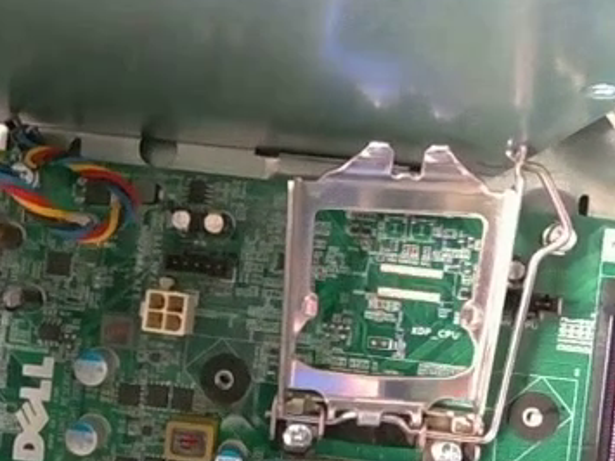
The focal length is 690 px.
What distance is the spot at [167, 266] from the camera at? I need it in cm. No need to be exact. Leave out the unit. 16
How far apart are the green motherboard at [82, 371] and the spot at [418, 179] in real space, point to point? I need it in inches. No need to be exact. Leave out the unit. 3
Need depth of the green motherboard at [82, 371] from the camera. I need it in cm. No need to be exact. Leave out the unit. 16
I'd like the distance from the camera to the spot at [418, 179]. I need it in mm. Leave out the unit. 138
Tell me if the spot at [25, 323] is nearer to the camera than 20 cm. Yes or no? yes
